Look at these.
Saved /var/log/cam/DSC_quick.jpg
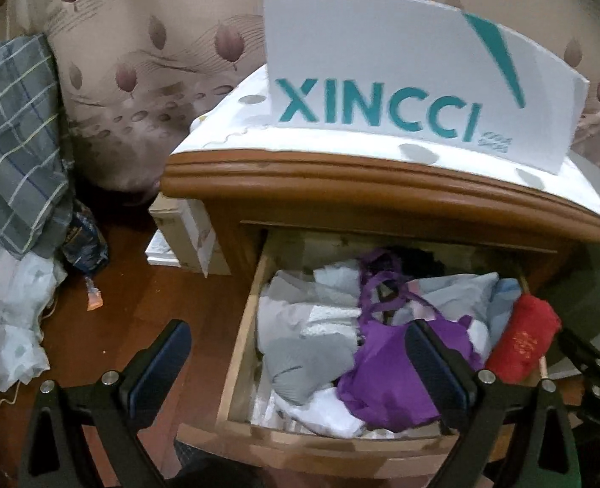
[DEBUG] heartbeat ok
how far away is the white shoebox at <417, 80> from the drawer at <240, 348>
Best guess: 28.1 centimetres.
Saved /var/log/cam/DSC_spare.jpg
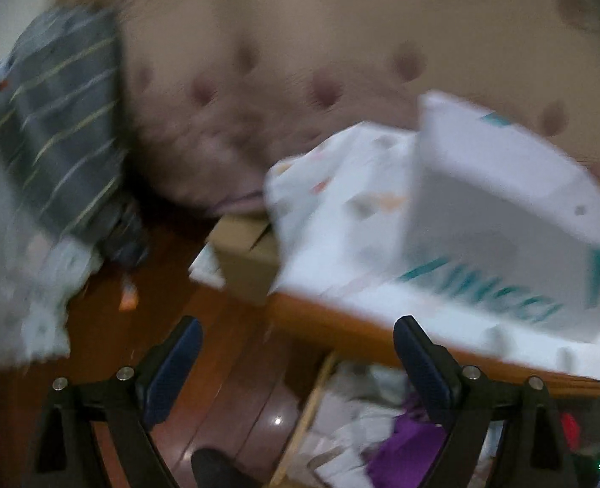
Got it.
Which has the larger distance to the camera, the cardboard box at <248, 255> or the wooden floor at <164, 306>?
The wooden floor is further away.
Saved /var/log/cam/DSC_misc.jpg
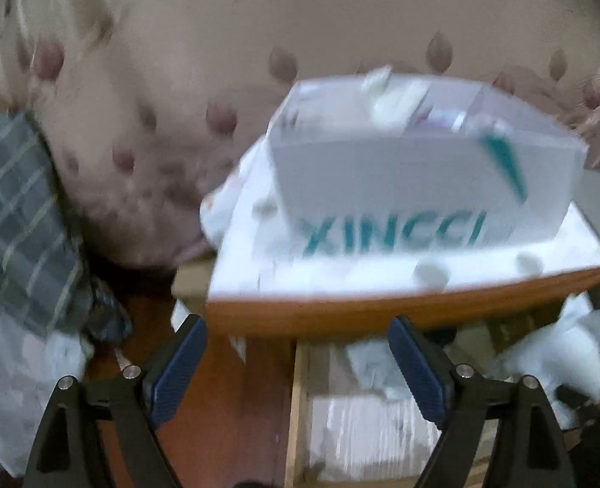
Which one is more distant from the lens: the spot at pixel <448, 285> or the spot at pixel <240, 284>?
That would be the spot at pixel <240, 284>.
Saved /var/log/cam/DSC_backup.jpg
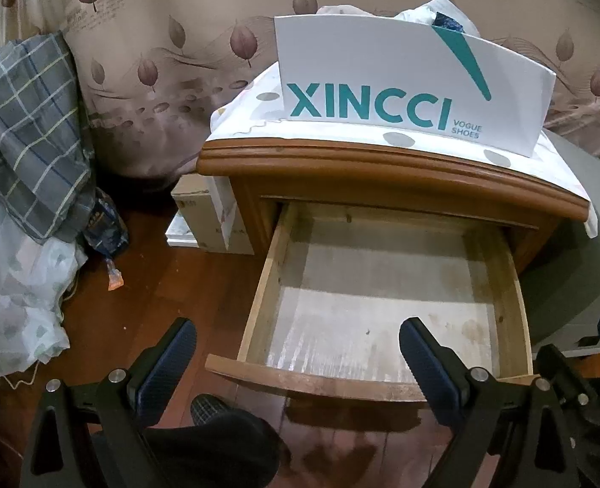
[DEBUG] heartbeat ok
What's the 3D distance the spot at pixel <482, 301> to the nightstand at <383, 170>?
Roughly 29.4 centimetres in a straight line.
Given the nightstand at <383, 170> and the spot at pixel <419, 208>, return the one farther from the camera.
It's the spot at pixel <419, 208>.
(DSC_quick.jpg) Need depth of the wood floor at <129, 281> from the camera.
That's 69.0 centimetres.
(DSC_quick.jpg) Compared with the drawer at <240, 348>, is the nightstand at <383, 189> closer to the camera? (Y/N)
Y.
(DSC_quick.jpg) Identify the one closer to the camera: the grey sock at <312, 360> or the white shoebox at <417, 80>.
Closer: the white shoebox
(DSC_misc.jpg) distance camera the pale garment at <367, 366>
The pale garment at <367, 366> sits about 32.9 centimetres away.
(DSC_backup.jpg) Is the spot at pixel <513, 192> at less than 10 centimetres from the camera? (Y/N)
N.
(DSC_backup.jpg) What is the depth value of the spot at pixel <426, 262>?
The depth is 39.1 centimetres.
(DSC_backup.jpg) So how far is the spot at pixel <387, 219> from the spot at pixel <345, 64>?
Somewhere around 29.9 centimetres.
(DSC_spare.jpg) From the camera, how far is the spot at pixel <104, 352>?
Somewhere near 57.8 centimetres.
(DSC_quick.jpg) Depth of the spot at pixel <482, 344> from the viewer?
It's roughly 24.1 centimetres from the lens.
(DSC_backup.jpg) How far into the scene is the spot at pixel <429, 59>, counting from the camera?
Close to 16.7 centimetres.
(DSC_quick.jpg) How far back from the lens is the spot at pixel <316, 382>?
20.9 centimetres or so.
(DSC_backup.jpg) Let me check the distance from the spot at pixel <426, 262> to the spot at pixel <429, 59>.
Around 30.9 centimetres, point to point.
